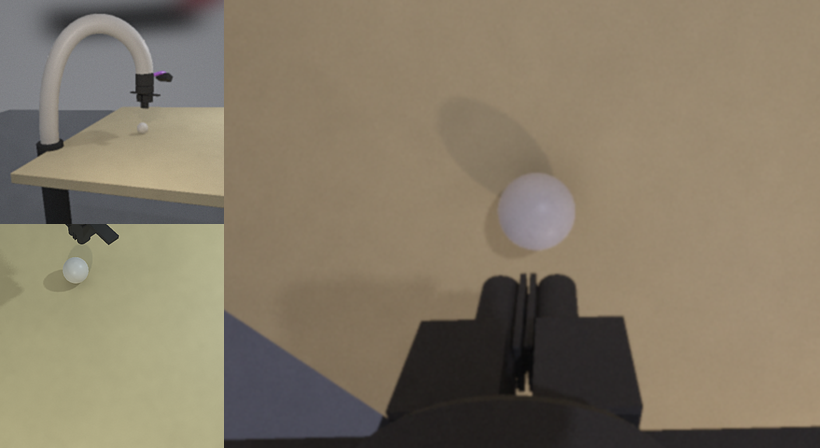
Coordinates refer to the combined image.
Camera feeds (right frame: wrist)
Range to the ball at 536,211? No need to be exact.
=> 17 centimetres.
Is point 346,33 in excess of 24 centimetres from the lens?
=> No.
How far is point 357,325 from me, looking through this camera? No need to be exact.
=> 29 centimetres.
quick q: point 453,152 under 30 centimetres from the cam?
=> Yes.
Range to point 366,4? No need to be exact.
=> 16 centimetres.
